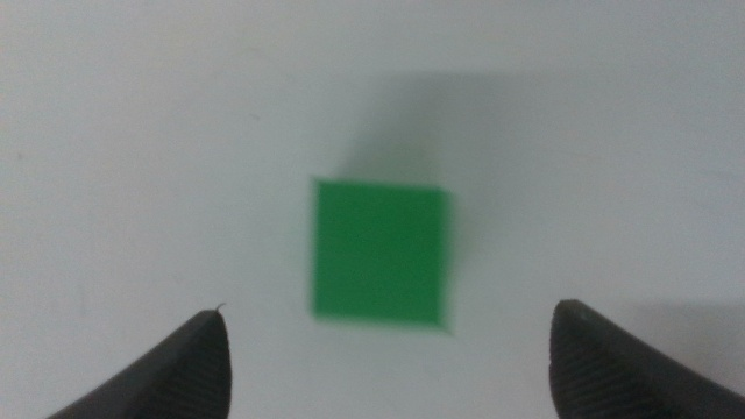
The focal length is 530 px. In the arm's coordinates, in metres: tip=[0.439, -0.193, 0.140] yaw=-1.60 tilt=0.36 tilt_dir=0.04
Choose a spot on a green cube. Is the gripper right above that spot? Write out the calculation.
Green cube: pixel (381, 221)
Where the gripper would land: (393, 272)
Gap right in the image ≈ -0.004 m
Gap up in the image ≈ 0.023 m
Image right, in the arm's axes = (cos(yaw), sin(yaw)) = (cos(-1.60), sin(-1.60)) = (-0.029, -1.000)
Image up, in the arm's axes = (-sin(yaw), cos(yaw)) = (1.000, -0.029)
Move = gap right · image right + gap up · image up = -0.004 · (-0.029, -1.000) + 0.023 · (1.000, -0.029) = (0.023, 0.003) m
New position = tip + move = (0.439, -0.193) + (0.023, 0.003) = (0.462, -0.190) m
Distance to move = √(0.023² + 0.003²) = 0.023 m
Lined up (within 0.02 m)? 0.023 ≥ 0.02, so no
